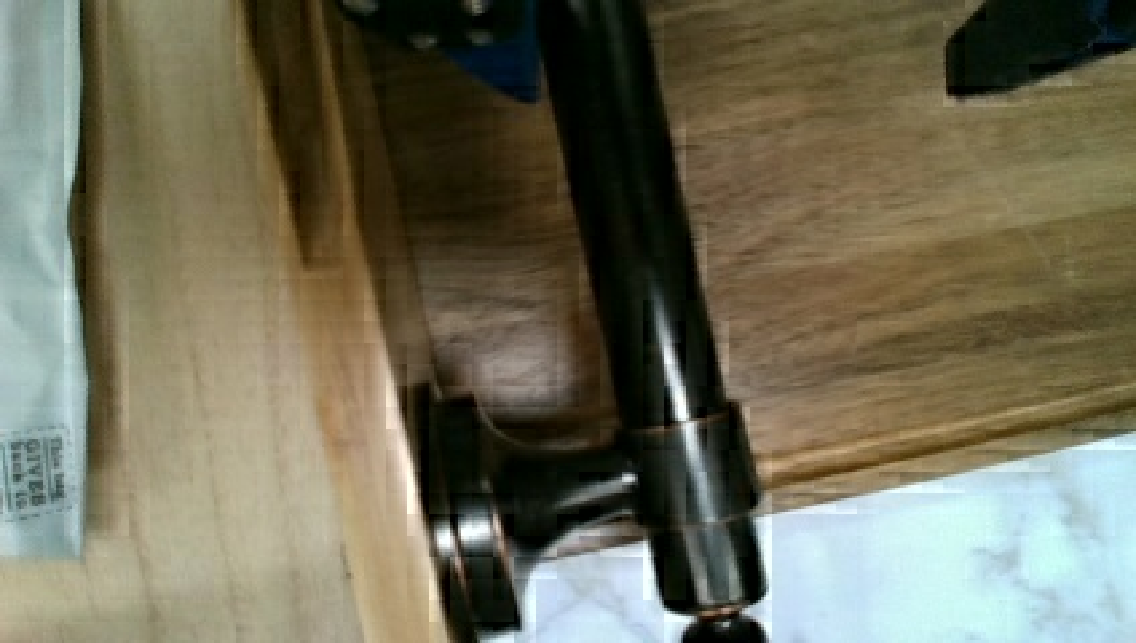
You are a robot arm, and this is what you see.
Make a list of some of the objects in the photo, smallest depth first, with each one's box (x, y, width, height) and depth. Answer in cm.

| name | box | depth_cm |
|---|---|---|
| white plastic bag | [0, 0, 88, 557] | 21.4 |
| brown wooden board | [370, 0, 766, 488] | 23.3 |

